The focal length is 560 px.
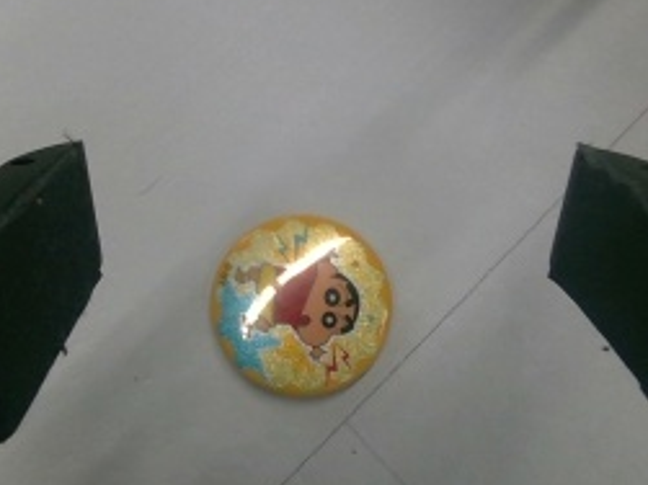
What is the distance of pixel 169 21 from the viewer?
0.509 ft

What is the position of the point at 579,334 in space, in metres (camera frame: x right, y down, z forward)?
(0.064, 0.023, 0.144)

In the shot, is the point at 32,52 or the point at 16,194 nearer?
the point at 16,194

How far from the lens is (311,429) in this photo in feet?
0.44

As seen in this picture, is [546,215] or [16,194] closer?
[16,194]

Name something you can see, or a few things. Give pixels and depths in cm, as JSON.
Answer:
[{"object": "white table", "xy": [132, 50], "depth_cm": 15.2}, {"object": "round badge", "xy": [303, 305], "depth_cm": 13.4}]

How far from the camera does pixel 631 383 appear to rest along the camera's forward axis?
0.14 m

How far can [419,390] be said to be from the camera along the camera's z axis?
0.451 ft

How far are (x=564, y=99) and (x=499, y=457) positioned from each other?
0.10 m

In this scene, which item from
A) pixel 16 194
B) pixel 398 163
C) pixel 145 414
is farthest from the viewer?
pixel 398 163

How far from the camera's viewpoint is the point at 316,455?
0.13m

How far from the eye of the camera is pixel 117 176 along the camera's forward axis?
14.3 centimetres

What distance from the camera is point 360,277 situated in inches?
5.37

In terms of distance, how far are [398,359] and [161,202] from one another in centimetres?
7.2

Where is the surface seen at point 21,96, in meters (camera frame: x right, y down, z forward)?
(-0.082, -0.040, 0.146)

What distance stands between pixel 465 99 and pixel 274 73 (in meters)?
0.05

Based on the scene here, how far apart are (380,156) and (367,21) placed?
0.04 metres

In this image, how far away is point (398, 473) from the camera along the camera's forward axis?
13.3cm
